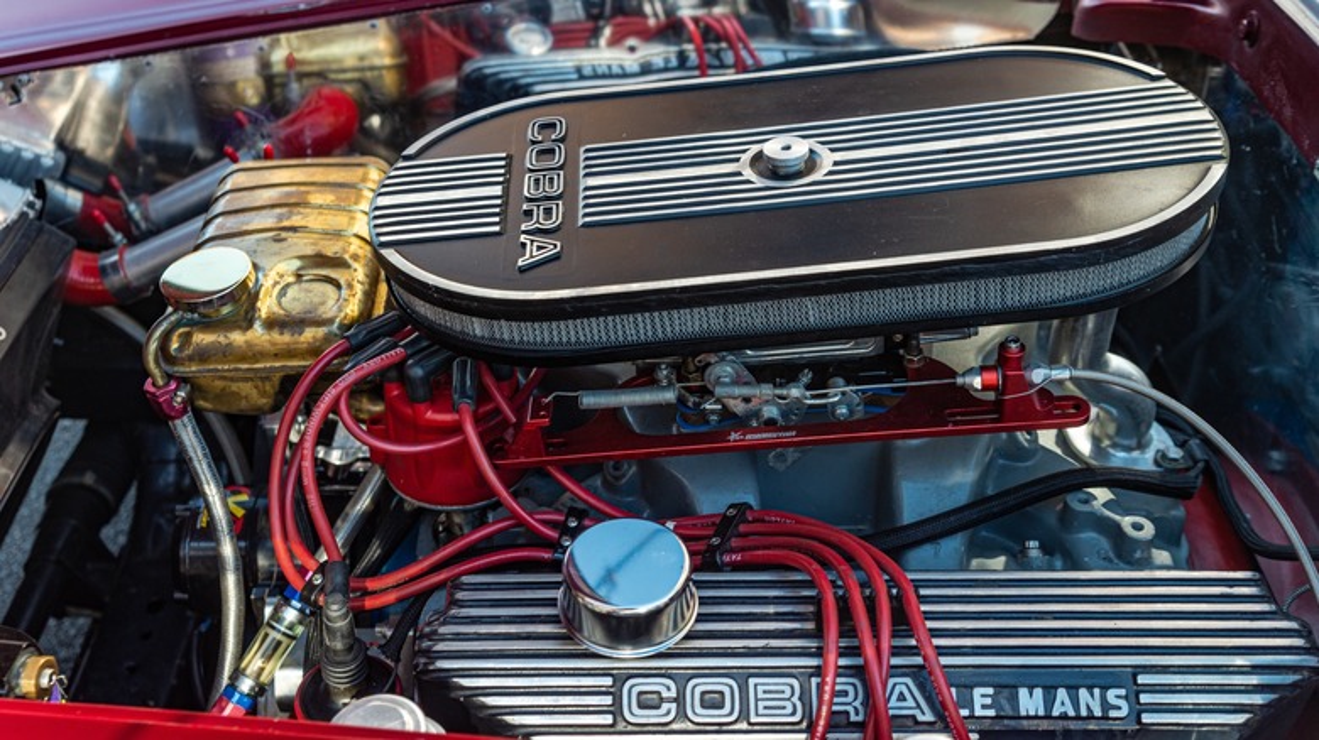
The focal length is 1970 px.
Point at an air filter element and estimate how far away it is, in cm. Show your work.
Pixel: (804, 203)
Edges: (377, 244), (1223, 163)
Size in pixels = √((1223 − 377)² + (244 − 163)²) = 850 px
Physical size ≈ 50.9 cm
Distance from the camera = focal length × physical size ÷ size in pixels = 1970 × 50.9 ÷ 850 = 118.0 cm
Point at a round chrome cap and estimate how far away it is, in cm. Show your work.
Pixel: (628, 588)
Edges: (621, 519), (633, 656)
Size in pixels = √((633 − 621)² + (656 − 519)²) = 138 px
Physical size ≈ 7.8 cm
Distance from the camera = focal length × physical size ÷ size in pixels = 1970 × 7.8 ÷ 138 = 111.3 cm
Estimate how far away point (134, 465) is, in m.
1.605
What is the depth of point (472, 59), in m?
1.585
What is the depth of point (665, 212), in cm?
119.4
